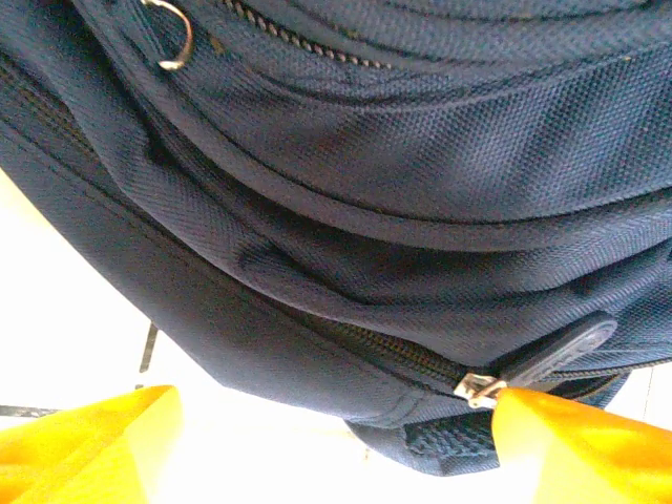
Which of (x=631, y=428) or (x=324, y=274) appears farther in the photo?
(x=324, y=274)

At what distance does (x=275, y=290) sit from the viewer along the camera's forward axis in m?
0.095

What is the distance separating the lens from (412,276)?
0.094 metres

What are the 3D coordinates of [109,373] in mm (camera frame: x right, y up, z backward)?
(-78, -42, -144)

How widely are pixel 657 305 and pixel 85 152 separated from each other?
13.9 centimetres

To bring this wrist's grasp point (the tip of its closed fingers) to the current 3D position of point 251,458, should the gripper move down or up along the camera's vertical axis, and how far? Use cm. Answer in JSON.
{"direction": "down", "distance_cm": 4.7}

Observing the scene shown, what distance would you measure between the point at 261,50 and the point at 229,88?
0.011 metres

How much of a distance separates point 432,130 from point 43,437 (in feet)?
0.283

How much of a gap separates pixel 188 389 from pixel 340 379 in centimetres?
7.1

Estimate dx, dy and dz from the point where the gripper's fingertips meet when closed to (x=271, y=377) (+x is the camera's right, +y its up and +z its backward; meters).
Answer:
(-0.019, 0.000, -0.023)

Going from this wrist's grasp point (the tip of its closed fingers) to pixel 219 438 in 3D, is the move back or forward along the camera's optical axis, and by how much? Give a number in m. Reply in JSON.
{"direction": "forward", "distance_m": 0.066}

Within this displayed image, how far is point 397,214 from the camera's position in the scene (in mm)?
83

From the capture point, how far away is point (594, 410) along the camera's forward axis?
7.8cm

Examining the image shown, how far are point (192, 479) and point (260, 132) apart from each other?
0.455ft

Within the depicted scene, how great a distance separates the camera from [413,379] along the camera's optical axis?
110 millimetres

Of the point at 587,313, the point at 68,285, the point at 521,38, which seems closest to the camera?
the point at 521,38

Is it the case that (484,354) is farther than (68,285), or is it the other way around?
(68,285)

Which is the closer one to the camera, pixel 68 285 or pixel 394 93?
pixel 394 93

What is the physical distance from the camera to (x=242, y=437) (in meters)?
0.163

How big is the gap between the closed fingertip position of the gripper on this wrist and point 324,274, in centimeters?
3.0

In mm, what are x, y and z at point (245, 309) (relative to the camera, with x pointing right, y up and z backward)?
(-23, -14, -110)

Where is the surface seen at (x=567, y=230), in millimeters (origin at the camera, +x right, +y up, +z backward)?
(44, 5, -78)

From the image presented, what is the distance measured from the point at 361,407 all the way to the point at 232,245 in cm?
6.1

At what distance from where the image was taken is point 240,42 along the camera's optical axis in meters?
0.070

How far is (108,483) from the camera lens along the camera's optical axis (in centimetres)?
6.6

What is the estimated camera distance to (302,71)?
0.071m

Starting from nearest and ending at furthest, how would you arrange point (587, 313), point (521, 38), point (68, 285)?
1. point (521, 38)
2. point (587, 313)
3. point (68, 285)
